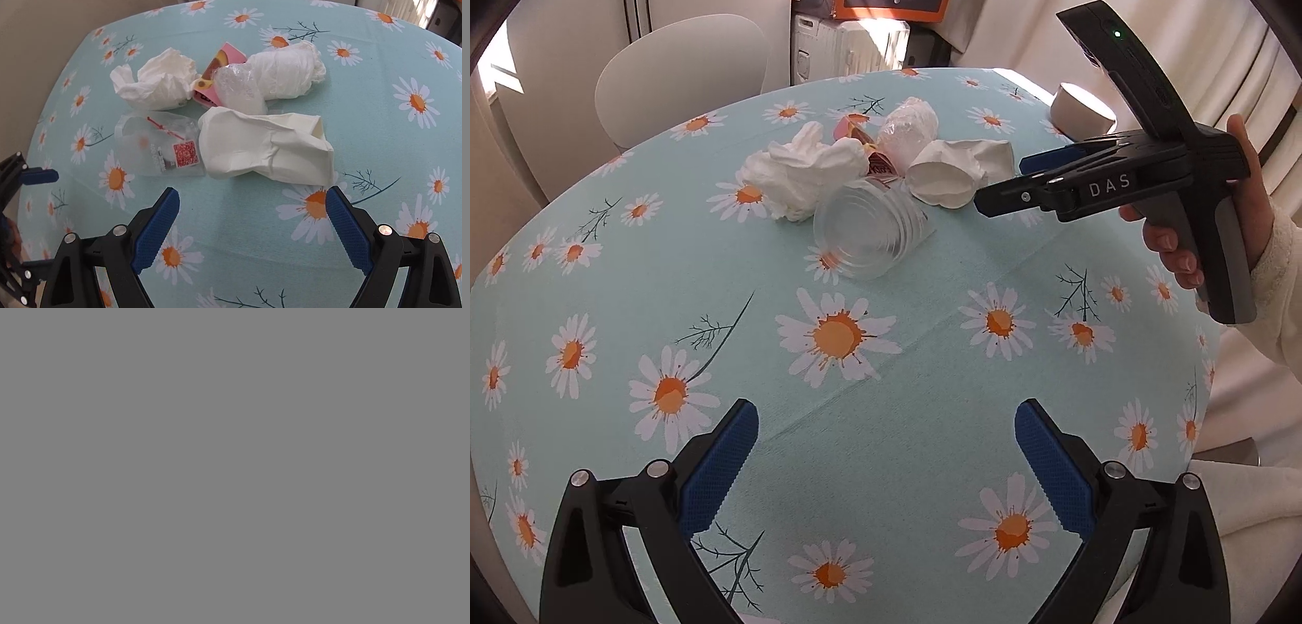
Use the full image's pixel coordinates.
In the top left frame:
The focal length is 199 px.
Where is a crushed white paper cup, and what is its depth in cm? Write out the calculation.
Position in the image: (266, 146)
Opposite edges: (198, 140), (333, 153)
Span in the image = sqrt((333 - 198)^2 + (153 - 140)^2) = 136 px
Actual span ≈ 8.3 cm
Distance from the camera = focal length * actual span / span in the image = 199 * 8.3 / 136 = 12.1 cm
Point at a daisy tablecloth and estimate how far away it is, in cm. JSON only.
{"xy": [366, 95], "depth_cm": 16.9}
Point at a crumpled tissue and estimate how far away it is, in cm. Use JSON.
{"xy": [156, 82], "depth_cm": 14.2}
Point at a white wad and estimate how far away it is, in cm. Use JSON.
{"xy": [286, 72], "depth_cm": 14.8}
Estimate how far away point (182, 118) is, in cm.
17.0
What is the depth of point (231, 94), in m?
0.150
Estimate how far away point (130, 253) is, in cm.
5.8
